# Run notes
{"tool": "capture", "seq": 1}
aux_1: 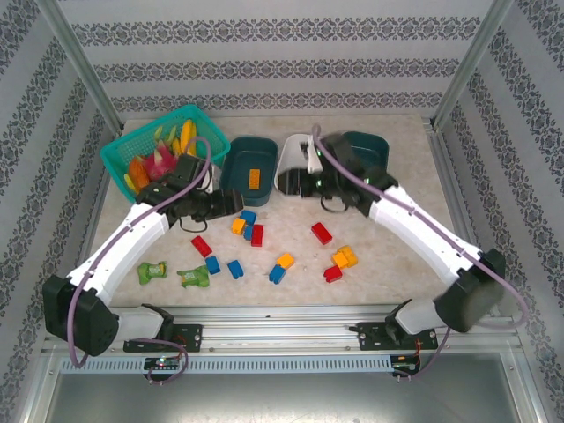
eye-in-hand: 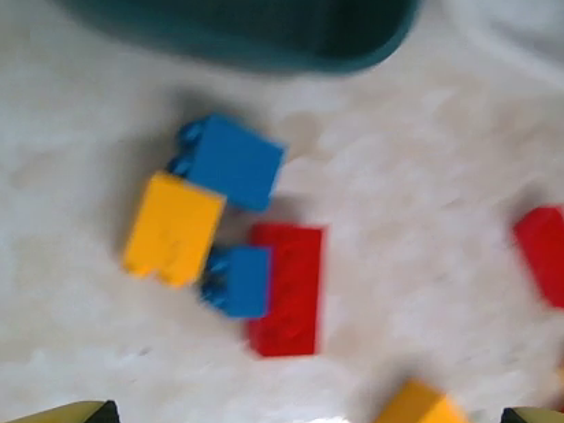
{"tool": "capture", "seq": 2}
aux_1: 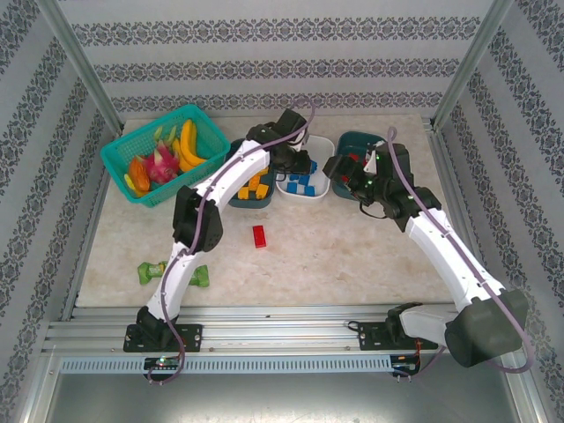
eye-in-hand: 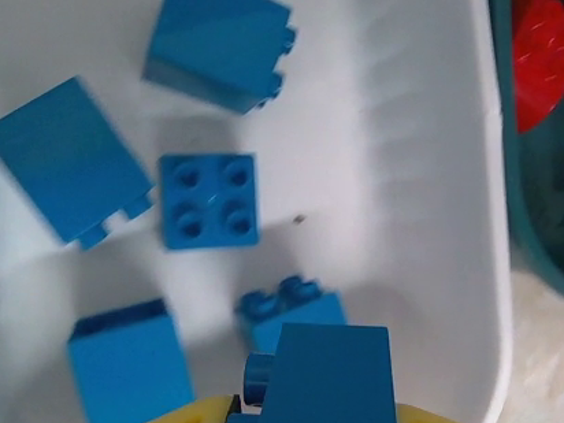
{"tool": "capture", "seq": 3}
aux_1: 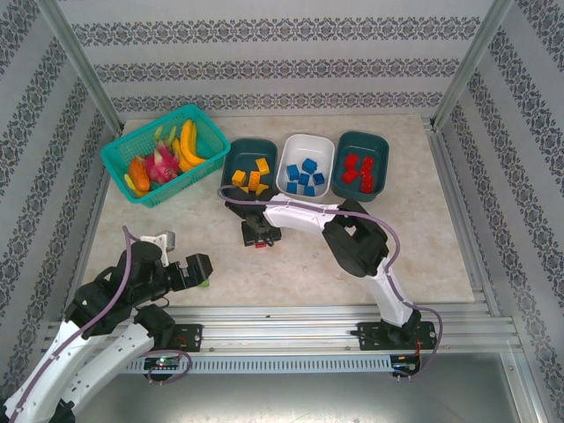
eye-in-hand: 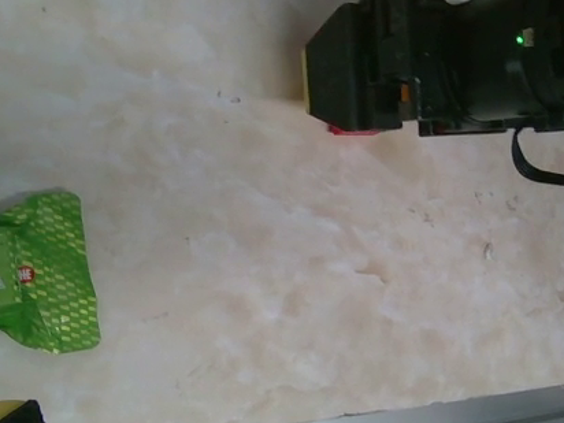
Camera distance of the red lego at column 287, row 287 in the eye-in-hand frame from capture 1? The red lego at column 287, row 287 in the eye-in-hand frame from capture 1 appears at a camera distance of 25.6 centimeters.
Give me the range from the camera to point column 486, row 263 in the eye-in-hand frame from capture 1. The camera is separated from point column 486, row 263 in the eye-in-hand frame from capture 1 by 33.5 centimeters.
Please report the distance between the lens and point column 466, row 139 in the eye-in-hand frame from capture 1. In camera coordinates, point column 466, row 139 in the eye-in-hand frame from capture 1 has a depth of 32.8 centimeters.
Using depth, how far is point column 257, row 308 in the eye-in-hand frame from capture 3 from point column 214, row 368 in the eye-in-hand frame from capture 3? Between point column 257, row 308 in the eye-in-hand frame from capture 3 and point column 214, row 368 in the eye-in-hand frame from capture 3, the distance is 3.9 centimeters.
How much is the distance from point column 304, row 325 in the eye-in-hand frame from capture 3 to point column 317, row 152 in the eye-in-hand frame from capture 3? Measured in 3D, the distance from point column 304, row 325 in the eye-in-hand frame from capture 3 to point column 317, row 152 in the eye-in-hand frame from capture 3 is 10.1 centimeters.
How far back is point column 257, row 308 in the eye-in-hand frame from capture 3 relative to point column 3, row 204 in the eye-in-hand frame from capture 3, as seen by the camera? Point column 257, row 308 in the eye-in-hand frame from capture 3 sits deeper in the scene than point column 3, row 204 in the eye-in-hand frame from capture 3, by 5.3 centimeters.
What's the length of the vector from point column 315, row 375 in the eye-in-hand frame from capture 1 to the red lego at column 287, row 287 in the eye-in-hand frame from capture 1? The distance separating point column 315, row 375 in the eye-in-hand frame from capture 1 and the red lego at column 287, row 287 in the eye-in-hand frame from capture 1 is roughly 6.3 centimeters.
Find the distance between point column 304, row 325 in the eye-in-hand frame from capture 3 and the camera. Point column 304, row 325 in the eye-in-hand frame from capture 3 is at a depth of 29.9 centimeters.
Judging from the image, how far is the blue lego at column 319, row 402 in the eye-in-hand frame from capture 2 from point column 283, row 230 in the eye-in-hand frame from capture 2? The vector from the blue lego at column 319, row 402 in the eye-in-hand frame from capture 2 to point column 283, row 230 in the eye-in-hand frame from capture 2 has a length of 13.4 centimeters.
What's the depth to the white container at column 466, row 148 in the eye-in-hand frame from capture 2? As far as I can tell, the white container at column 466, row 148 in the eye-in-hand frame from capture 2 is 16.8 centimeters from the camera.
